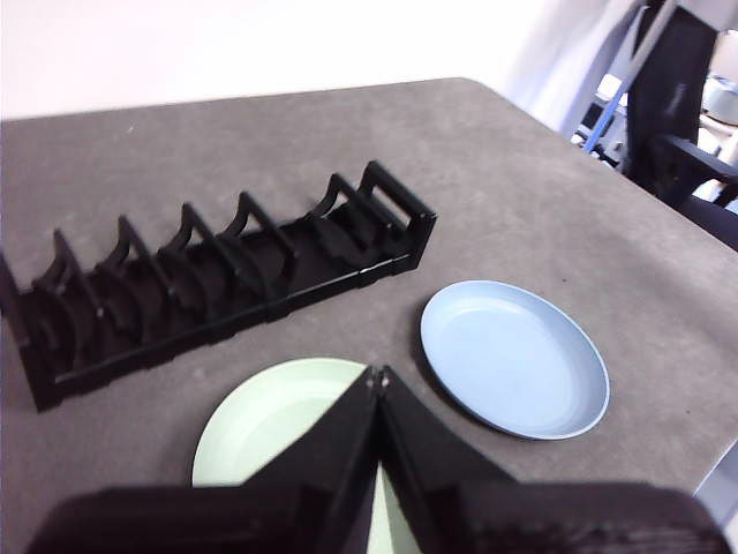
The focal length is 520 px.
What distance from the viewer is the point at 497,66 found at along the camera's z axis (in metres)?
1.196

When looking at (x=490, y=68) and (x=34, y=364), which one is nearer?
(x=34, y=364)

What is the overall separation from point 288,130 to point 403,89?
0.318 meters

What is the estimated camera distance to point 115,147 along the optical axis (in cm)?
64.9

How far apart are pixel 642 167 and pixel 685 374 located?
1104 millimetres

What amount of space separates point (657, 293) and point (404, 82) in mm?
609

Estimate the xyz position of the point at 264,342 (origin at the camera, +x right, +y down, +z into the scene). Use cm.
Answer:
(-10.7, 6.1, 49.5)

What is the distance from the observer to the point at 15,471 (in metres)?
0.361

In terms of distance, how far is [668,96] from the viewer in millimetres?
1566

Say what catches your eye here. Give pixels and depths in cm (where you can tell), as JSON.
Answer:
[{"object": "green plate", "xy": [283, 421], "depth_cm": 43.4}, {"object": "rack", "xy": [220, 266]}, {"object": "blue plate", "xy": [513, 359], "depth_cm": 55.7}]

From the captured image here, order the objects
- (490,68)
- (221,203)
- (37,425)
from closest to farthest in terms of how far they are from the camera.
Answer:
(37,425)
(221,203)
(490,68)

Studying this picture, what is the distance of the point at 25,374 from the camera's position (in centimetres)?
41.2

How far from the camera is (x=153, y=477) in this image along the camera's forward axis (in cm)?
38.3

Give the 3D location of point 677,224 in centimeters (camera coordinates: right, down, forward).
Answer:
(50.0, -8.9, 87.8)

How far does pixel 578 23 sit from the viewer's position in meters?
1.295

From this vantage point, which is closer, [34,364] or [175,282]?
[34,364]

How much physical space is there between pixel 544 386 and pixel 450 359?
0.102m

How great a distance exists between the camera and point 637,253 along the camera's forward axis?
0.781 metres
